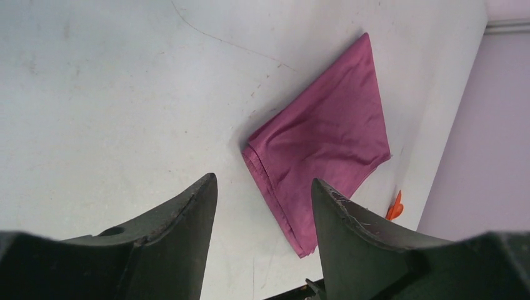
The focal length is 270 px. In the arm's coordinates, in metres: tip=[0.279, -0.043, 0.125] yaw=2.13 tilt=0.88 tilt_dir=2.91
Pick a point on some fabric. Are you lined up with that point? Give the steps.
Fabric: at (322, 142)
Going straight down, the gripper lands at: (176, 141)
Gap right in the image ≈ 0.202 m
Gap up in the image ≈ -0.037 m
Image right, in the arm's axes = (cos(yaw), sin(yaw)) = (cos(2.13), sin(2.13)) = (-0.531, 0.848)
Image up, in the arm's axes = (-sin(yaw), cos(yaw)) = (-0.848, -0.531)
Move = gap right * image right + gap up * image up = 0.202 * (-0.531, 0.848) + (-0.037) * (-0.848, -0.531) = (-0.076, 0.191) m
Target = tip + move = (0.279, -0.043) + (-0.076, 0.191) = (0.203, 0.148) m
Distance to move = sqrt((-0.076)^2 + 0.191^2) = 0.206 m
Lined up (within 0.02 m)? 0.206 >= 0.02, so no
